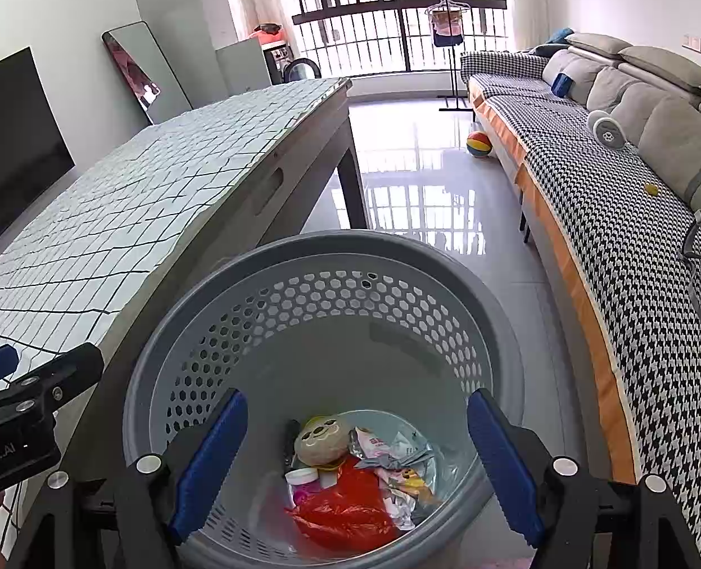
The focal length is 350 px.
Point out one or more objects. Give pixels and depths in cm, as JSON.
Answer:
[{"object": "grey perforated basket", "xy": [322, 261], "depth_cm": 30.3}, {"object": "long sofa", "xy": [637, 199], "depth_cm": 69.8}, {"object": "coloured ball", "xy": [479, 145], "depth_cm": 193.9}, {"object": "small white cap", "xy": [303, 476], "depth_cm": 36.8}, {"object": "red plastic bag", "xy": [351, 514], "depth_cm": 26.4}]

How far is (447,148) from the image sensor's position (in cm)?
217.4

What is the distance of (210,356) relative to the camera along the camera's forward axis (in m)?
0.290

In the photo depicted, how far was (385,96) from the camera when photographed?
3.383 metres

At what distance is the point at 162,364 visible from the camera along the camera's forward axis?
0.238 meters

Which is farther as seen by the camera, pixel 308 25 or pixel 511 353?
pixel 308 25

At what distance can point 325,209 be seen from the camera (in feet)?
5.559

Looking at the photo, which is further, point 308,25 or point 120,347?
point 308,25

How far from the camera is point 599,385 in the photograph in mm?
501

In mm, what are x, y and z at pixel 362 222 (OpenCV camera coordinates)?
(38, -201, 1103)

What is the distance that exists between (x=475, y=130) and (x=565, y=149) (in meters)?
1.647

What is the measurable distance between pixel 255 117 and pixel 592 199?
2.652ft

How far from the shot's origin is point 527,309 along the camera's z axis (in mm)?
1086

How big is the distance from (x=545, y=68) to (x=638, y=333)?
2.415 meters

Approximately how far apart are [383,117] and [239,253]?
293.8cm

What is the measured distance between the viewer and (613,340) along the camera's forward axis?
48.0 centimetres

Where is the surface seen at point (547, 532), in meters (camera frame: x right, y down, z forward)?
(0.040, 0.049, 0.048)

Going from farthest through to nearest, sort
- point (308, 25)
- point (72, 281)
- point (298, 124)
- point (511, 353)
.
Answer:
1. point (308, 25)
2. point (298, 124)
3. point (72, 281)
4. point (511, 353)
